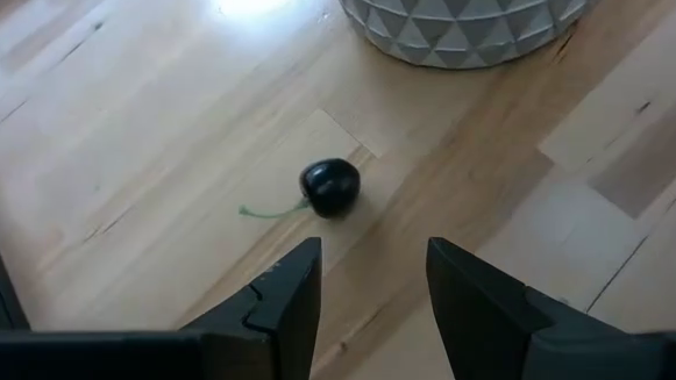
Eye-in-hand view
camera depth of the spot at [177, 248] = 17.7 centimetres
the spot at [7, 160]–the spot at [669, 325] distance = 33.2 centimetres
closer: the spot at [287, 49] or the dark cherry located at [329, 187] = The dark cherry located at [329, 187]
camera depth of the spot at [7, 160] = 22.5 centimetres
